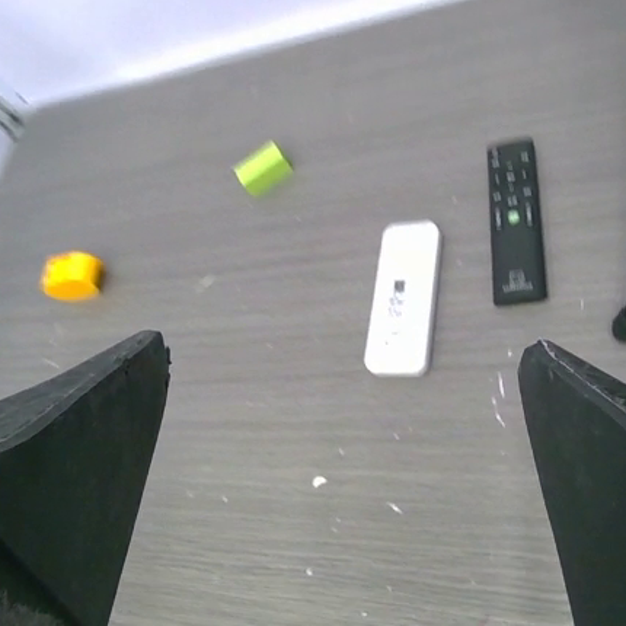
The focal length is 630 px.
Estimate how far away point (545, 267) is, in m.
0.484
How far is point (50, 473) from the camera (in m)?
0.092
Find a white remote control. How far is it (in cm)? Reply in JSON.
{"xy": [403, 294], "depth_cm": 50.4}
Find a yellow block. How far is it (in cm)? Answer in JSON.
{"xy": [74, 268], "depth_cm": 65.8}
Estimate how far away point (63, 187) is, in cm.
80.8
